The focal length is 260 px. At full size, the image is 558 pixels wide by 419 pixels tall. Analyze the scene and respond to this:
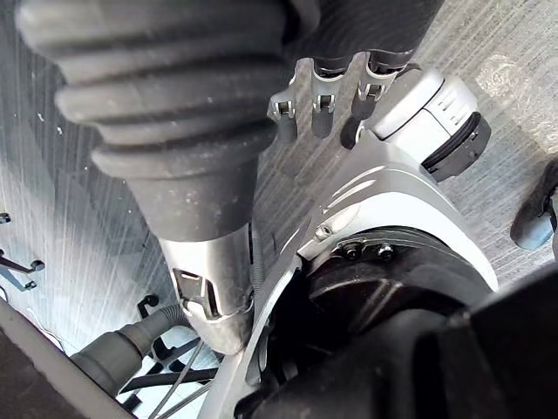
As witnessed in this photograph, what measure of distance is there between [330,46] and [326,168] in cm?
54.7

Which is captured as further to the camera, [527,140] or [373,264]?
[527,140]

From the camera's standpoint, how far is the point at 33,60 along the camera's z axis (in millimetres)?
894

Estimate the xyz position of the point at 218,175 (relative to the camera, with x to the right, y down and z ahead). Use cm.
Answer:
(-1.1, -0.9, 5.5)

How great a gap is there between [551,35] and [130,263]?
1324 millimetres

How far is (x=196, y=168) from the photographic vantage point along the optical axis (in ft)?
0.170

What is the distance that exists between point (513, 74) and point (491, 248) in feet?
1.098

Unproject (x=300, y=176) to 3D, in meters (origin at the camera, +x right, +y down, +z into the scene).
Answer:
(0.070, -0.104, 0.651)

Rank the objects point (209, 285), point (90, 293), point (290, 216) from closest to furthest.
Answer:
point (209, 285)
point (290, 216)
point (90, 293)

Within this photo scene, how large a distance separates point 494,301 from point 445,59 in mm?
575

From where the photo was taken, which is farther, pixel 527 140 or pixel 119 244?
pixel 119 244

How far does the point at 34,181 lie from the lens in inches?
46.28

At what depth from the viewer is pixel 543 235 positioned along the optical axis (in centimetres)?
50.8

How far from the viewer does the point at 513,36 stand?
0.420 m

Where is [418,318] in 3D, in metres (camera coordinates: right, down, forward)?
(0.040, 0.027, 0.073)

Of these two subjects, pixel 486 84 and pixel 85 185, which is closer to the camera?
pixel 486 84

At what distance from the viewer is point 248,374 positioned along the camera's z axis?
0.293 ft

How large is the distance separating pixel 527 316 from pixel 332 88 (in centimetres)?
15.1

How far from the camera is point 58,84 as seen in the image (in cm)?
87.9

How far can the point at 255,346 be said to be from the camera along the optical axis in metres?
0.093

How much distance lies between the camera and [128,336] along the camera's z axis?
0.593 metres

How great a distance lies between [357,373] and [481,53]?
59.9 cm

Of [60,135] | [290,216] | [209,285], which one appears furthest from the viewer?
[60,135]
